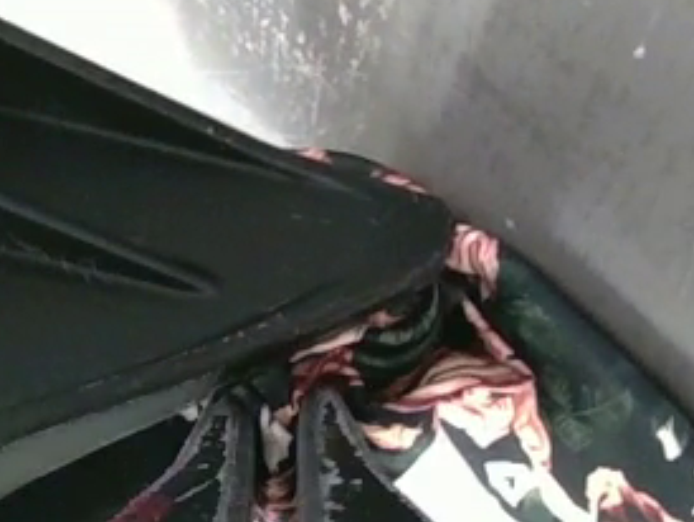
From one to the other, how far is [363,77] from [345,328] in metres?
0.04

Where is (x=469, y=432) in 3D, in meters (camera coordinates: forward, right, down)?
(0.159, 0.020, 0.027)

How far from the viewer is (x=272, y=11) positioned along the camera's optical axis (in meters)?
0.16

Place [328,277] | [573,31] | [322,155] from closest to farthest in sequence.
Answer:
[573,31], [328,277], [322,155]

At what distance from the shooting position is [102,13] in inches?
8.33

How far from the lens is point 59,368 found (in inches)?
4.68

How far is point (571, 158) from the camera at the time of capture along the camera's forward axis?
0.400 feet

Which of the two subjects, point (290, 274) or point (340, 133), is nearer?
point (290, 274)

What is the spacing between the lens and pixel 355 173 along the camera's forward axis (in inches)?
5.52

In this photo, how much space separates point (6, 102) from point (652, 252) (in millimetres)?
87

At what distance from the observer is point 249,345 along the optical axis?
12.4cm

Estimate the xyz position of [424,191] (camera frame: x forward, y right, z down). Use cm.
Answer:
(14.4, 1.1, -1.0)

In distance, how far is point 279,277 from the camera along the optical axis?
13.0cm

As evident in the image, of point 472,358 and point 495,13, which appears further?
point 472,358

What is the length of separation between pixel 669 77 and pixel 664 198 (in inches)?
0.61

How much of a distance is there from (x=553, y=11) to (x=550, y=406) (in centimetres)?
5.8

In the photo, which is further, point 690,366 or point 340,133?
point 340,133

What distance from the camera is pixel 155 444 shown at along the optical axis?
0.501 ft

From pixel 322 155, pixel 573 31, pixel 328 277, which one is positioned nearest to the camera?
pixel 573 31

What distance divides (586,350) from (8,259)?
0.08m

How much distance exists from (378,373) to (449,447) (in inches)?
1.08

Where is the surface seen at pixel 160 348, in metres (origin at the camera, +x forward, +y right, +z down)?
(0.122, -0.023, 0.011)

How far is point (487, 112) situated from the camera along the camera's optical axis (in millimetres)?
129
